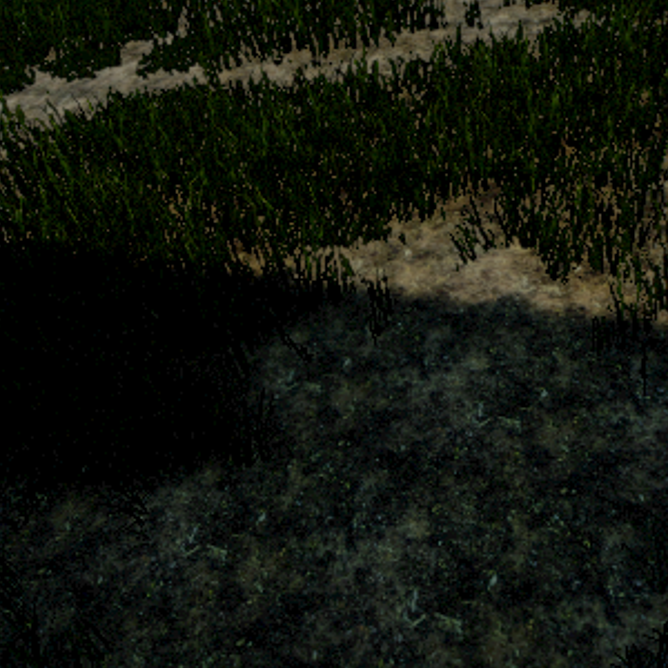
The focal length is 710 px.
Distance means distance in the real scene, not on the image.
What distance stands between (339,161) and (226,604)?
3.42 metres

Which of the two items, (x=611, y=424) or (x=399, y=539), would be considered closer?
(x=399, y=539)

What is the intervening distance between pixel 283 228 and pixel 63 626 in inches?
108

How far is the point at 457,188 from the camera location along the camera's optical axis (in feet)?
15.3

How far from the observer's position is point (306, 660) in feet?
8.43

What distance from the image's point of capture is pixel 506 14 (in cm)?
731

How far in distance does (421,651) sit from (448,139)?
3.46 metres

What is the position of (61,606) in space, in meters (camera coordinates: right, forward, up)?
(-1.12, 2.91, -1.12)

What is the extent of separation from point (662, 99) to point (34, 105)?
6218 millimetres

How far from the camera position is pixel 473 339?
146 inches

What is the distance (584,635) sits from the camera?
8.11 ft

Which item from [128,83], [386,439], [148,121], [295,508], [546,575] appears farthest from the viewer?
[128,83]

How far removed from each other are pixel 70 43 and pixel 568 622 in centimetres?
847

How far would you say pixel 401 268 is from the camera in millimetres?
4286

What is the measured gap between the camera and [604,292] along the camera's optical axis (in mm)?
3808

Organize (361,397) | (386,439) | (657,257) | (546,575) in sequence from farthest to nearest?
1. (657,257)
2. (361,397)
3. (386,439)
4. (546,575)

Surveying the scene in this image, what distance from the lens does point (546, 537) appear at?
2.78m

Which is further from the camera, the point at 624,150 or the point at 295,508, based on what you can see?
the point at 624,150

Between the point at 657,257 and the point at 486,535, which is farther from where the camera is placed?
the point at 657,257

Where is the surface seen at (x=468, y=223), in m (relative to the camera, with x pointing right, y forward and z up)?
(0.86, 4.53, 0.70)

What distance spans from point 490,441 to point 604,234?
1.43 meters

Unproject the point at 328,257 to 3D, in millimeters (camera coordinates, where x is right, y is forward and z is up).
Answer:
(-32, 4404, 473)

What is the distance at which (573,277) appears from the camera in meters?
3.95
